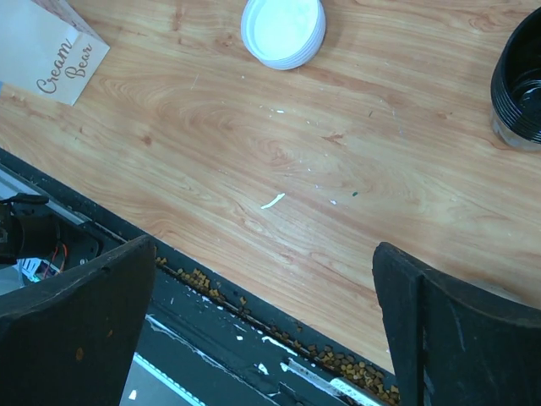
From the camera, how far is the spot at pixel (x=57, y=248)? No need to be exact. Tell me briefly.
The z-distance from the camera to the spot at pixel (x=57, y=248) is 54 centimeters.
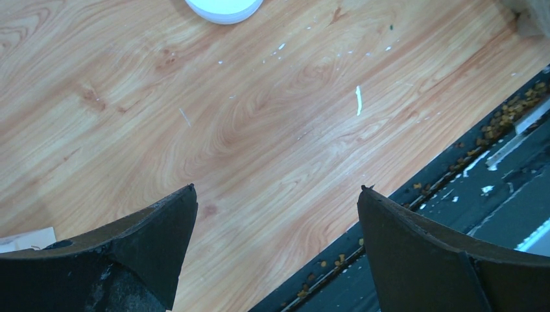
From the camera, how far is the spot at pixel (x=124, y=45)? No need to be exact. Tell me briefly.
The z-distance from the camera to the spot at pixel (x=124, y=45) is 30 centimeters.
